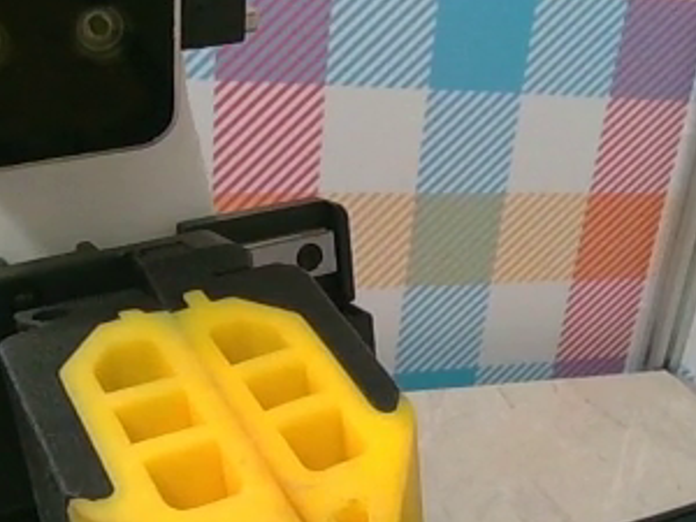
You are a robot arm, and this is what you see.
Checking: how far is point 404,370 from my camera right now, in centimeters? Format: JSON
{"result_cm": 85.8}

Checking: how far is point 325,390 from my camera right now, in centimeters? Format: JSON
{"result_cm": 13.2}

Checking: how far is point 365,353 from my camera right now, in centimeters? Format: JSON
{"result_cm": 14.0}

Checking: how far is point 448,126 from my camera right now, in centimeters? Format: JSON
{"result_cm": 78.3}

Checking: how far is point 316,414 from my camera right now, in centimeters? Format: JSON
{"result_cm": 12.8}

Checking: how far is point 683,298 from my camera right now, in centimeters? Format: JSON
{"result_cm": 90.1}

